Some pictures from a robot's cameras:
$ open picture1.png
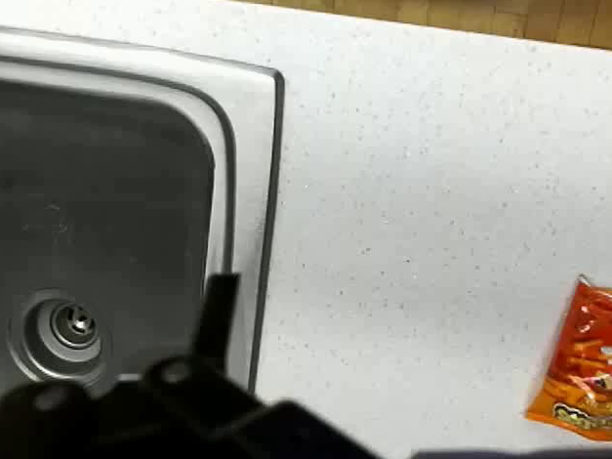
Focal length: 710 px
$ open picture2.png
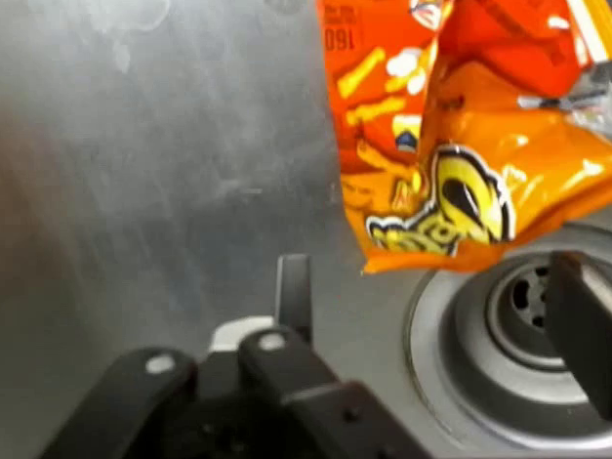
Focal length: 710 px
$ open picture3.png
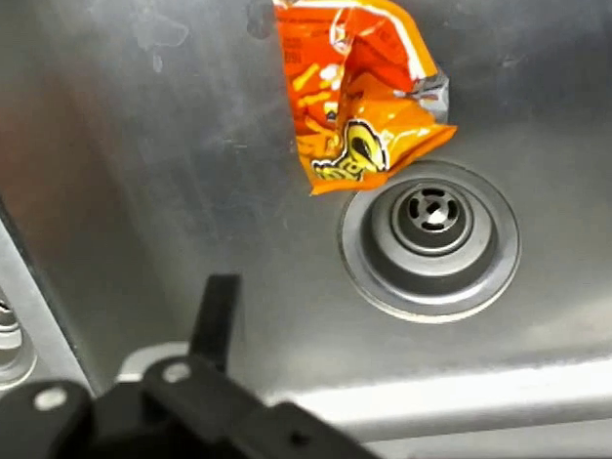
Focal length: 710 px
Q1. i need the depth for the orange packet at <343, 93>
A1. Its depth is about 38.1 cm.

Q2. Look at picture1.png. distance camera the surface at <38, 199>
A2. It's 70.5 cm away.

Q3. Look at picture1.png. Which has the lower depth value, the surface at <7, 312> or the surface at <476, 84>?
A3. The surface at <476, 84> is nearer.

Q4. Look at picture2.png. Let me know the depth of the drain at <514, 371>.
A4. Close to 31.9 cm.

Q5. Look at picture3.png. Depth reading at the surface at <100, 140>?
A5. The surface at <100, 140> sits about 44.8 cm away.

